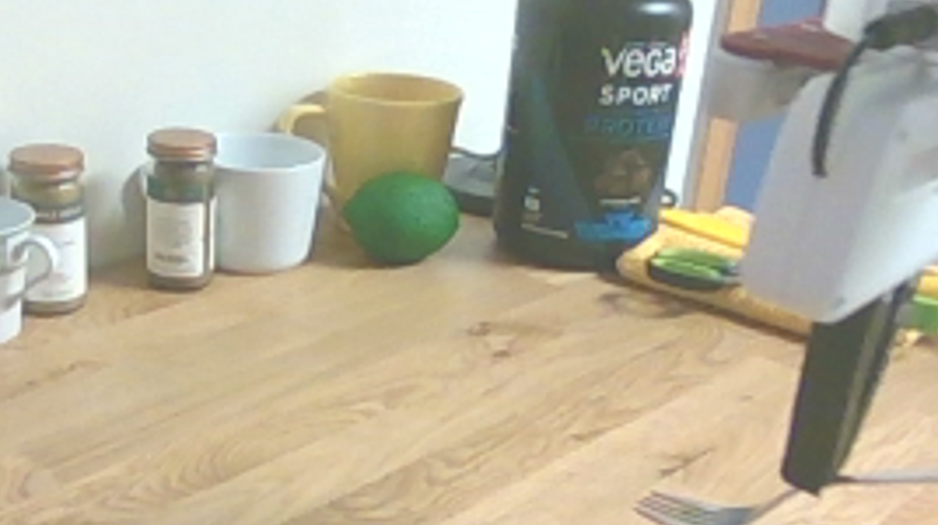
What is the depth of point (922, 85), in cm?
43.5
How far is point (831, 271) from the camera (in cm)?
44.0
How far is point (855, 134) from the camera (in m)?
0.430
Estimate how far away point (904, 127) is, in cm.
43.1
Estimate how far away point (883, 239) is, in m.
0.458
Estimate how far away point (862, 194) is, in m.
0.431
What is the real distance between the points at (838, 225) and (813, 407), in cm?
13.3
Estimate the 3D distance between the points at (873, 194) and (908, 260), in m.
0.070
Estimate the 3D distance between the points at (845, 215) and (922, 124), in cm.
4.3
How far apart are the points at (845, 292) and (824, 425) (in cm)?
11.5
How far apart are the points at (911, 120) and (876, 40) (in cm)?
2.9
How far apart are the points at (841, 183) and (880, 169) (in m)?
0.012
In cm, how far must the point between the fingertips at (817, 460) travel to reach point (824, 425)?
2.3
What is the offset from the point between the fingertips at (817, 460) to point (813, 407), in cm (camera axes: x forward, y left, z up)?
-1.7, 0.8, 2.2
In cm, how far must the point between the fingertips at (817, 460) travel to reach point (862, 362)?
5.7
